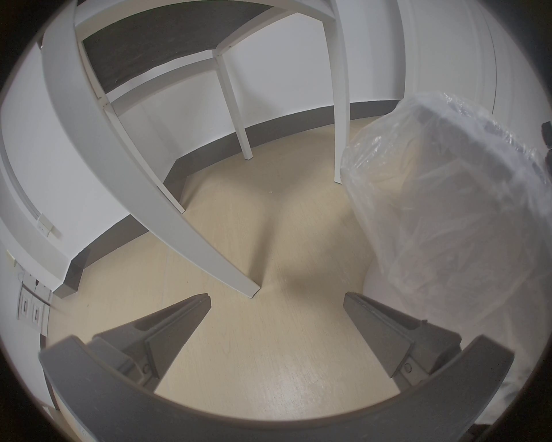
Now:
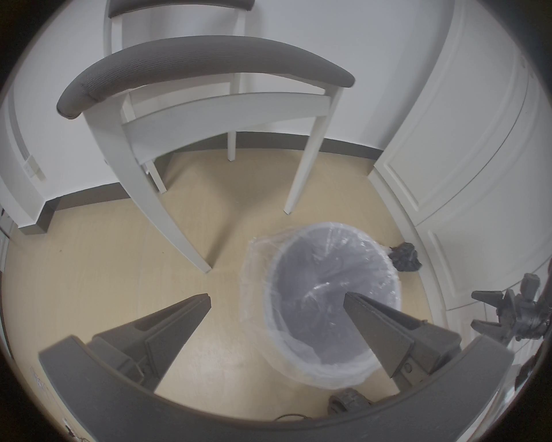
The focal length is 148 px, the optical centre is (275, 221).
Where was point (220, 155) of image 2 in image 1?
[236, 159]
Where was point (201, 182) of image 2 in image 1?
[221, 188]
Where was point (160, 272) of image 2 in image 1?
hidden
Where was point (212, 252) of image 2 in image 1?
[256, 263]
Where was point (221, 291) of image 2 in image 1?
[284, 319]
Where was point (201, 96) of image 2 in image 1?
[194, 104]
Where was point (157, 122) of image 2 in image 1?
moved
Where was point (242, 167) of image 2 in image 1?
[264, 159]
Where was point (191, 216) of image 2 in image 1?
[217, 226]
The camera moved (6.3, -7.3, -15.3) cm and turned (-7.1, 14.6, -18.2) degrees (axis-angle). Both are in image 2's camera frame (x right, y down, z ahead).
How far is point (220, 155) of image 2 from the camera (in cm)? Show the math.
In image 1: (236, 159)
Lens distortion: too large to triangulate
Estimated depth ≈ 65.6 cm
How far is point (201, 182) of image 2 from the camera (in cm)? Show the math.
In image 1: (221, 188)
Lens distortion: too large to triangulate
Estimated depth ≈ 55.1 cm
